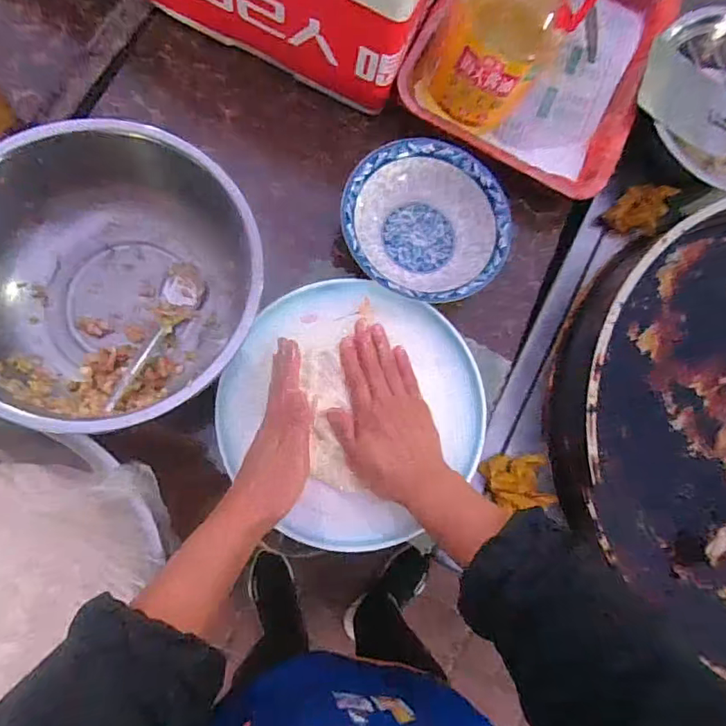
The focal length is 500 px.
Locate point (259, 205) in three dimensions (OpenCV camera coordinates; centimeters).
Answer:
(-11.2, -17.0, 54.0)

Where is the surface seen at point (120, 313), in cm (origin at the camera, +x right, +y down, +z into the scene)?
(-24.4, -5.0, 50.3)

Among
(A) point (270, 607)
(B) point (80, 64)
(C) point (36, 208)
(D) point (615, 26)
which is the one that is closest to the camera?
(C) point (36, 208)

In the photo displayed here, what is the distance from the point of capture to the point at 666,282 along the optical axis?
22.74 inches

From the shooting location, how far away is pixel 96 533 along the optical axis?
0.491m

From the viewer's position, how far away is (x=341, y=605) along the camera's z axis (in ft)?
4.209

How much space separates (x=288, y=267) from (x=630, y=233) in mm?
424

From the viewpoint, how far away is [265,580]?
1.159 metres

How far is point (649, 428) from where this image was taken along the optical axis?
560mm

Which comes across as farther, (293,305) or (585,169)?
(585,169)

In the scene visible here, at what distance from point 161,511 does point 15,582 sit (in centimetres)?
16.6

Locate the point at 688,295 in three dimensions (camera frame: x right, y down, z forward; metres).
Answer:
(0.376, -0.078, 0.577)

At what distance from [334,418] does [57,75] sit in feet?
1.604

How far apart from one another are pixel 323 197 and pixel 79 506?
0.407 meters

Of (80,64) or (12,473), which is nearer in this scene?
(12,473)

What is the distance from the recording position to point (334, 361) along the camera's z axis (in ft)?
1.614

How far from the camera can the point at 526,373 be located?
1.914 feet

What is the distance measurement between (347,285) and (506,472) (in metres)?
0.268

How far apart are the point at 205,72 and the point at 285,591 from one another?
1.052 m

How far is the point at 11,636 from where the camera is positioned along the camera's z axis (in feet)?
1.516

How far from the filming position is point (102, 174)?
0.492 meters

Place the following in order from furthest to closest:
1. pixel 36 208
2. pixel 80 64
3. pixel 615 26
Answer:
pixel 615 26 > pixel 80 64 > pixel 36 208

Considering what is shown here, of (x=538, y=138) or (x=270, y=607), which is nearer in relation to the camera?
(x=538, y=138)
